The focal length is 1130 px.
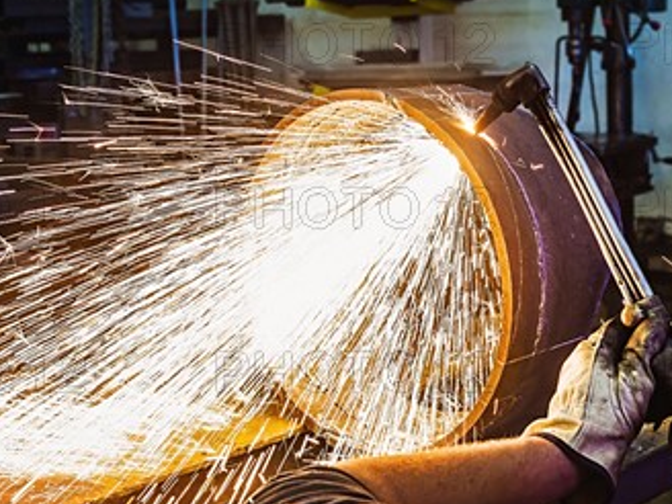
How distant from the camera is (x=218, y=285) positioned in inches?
102

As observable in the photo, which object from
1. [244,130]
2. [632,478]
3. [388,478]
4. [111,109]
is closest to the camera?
[388,478]

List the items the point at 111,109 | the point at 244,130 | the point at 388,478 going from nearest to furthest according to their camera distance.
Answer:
1. the point at 388,478
2. the point at 244,130
3. the point at 111,109

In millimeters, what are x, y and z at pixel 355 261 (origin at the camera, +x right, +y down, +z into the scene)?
(45, 21, 2618)

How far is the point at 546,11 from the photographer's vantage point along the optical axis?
6.97 meters

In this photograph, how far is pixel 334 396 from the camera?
2.33 meters

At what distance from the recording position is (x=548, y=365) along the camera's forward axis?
1950mm

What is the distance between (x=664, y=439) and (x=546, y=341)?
39cm

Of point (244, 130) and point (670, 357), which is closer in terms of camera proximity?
point (670, 357)

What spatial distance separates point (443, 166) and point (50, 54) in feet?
15.3

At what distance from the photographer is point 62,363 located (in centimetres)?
267

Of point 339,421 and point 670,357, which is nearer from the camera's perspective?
point 670,357

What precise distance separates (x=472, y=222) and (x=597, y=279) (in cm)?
67

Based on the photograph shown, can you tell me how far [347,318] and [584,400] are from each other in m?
1.02

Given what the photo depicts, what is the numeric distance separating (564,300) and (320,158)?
0.72 metres

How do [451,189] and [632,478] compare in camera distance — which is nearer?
[632,478]

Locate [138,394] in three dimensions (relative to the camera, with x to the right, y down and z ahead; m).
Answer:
(-0.42, 0.30, 2.44)

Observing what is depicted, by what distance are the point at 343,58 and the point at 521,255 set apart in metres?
5.83

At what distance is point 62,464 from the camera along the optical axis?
2.13 m

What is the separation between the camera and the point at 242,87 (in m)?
6.72

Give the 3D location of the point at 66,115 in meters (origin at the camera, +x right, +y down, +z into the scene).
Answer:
(-1.16, -0.59, 4.98)

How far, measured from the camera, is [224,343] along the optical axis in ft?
8.16

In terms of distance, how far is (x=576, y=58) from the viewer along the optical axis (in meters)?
5.15
